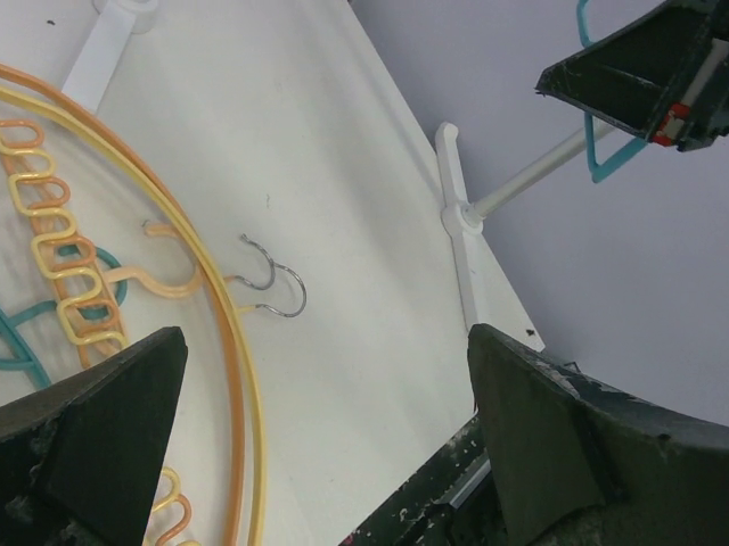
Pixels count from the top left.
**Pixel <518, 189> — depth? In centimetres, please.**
64.9

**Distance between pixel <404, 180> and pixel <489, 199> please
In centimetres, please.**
11.7

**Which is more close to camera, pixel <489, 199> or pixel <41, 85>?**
pixel <41, 85>

